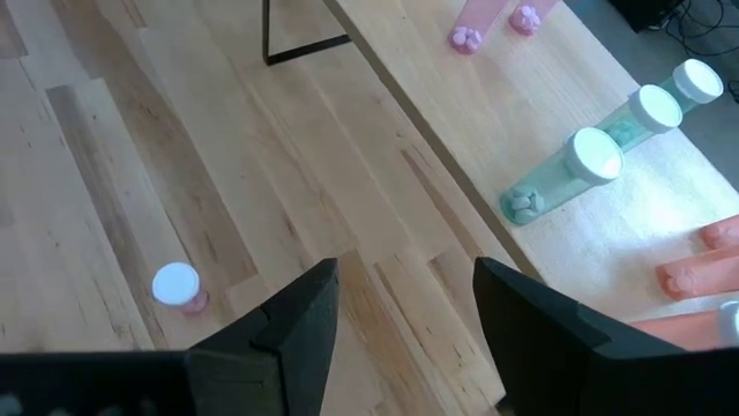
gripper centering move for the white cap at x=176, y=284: Left: 13.6 cm; down: 7.0 cm.
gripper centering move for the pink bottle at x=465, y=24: Right: 5.1 cm; up: 8.4 cm.
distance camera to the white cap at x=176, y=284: 23.1 cm.
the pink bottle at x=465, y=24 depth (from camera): 26.0 cm.
